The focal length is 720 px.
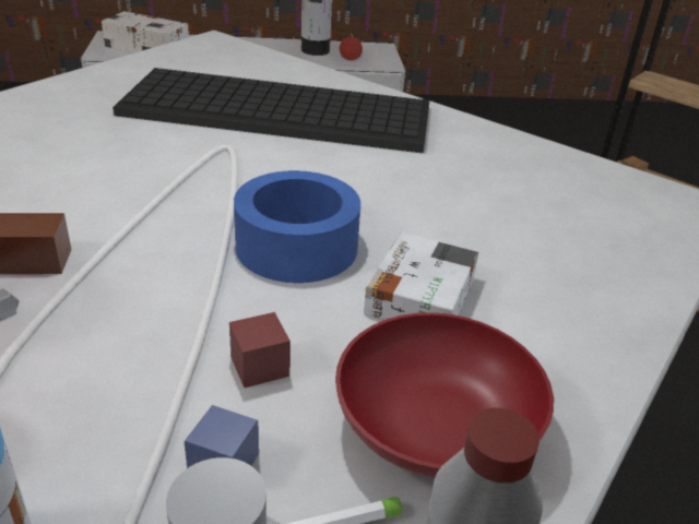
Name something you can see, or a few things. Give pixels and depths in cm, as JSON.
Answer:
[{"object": "block", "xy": [28, 243], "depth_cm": 57.5}, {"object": "bowl", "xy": [435, 385], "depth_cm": 50.4}]

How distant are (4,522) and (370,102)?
25.67 inches

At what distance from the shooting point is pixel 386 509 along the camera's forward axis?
0.413 metres

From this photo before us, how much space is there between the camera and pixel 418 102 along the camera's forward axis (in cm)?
89.4

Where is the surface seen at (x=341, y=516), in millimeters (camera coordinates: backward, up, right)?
(-407, -144, -4)

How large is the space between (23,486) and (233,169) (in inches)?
15.48

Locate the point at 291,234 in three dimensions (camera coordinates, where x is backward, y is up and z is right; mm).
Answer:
(-573, 22, -46)

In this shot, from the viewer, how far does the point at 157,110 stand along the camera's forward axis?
831mm

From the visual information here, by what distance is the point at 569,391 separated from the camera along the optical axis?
51.1 centimetres

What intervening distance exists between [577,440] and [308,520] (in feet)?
0.624

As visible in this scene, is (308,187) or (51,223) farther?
(308,187)

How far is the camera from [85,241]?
633 mm

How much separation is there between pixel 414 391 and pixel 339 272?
15.0 cm

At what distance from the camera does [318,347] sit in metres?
0.537

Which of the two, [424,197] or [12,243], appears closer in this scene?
[12,243]

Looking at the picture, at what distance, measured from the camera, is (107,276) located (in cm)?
59.4

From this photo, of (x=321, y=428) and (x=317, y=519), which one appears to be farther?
(x=321, y=428)

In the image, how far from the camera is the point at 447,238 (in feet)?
2.199
